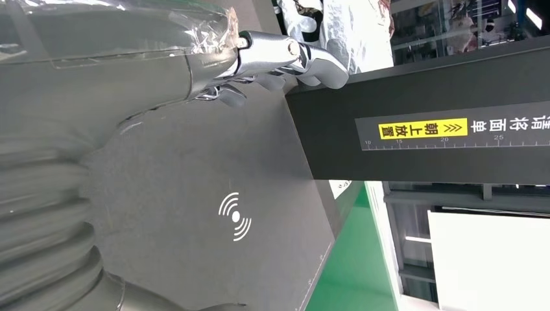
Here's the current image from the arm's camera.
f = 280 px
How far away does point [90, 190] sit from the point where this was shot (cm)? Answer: It's about 17.5 centimetres away.
